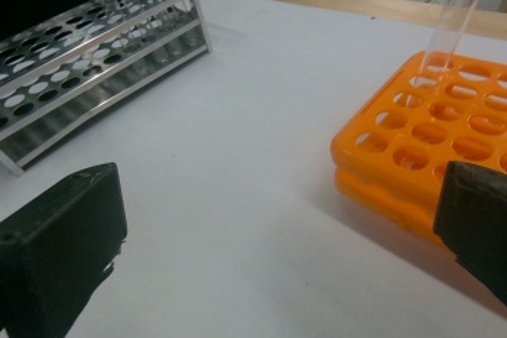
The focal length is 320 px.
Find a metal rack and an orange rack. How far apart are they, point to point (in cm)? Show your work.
Metal rack: pixel (24, 103), depth ~ 28.2 cm
Orange rack: pixel (477, 113), depth ~ 18.0 cm
Offset across the image ~ 33.6 cm
Depth offset = 28.2 - 18.0 = 10.2 cm
Distance = sqrt(offset across the image**2 + depth offset**2) = sqrt(33.6**2 + 10.2**2) = 35.1 cm
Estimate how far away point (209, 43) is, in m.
0.37
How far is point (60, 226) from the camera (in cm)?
6.3
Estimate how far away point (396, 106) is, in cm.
19.5
